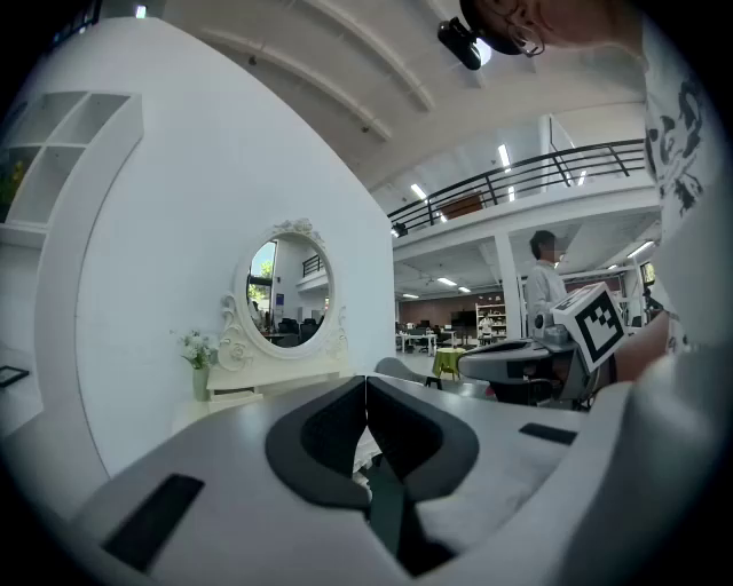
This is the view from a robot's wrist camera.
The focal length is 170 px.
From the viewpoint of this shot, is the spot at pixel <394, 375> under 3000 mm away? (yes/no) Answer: Yes
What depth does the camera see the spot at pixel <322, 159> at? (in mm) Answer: 1060 mm
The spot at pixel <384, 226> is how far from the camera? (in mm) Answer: 1511 mm
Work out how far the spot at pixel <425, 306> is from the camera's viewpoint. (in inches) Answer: 244.0 in
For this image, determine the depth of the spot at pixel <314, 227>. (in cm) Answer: 94.9 cm
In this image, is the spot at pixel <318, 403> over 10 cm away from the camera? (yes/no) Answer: No
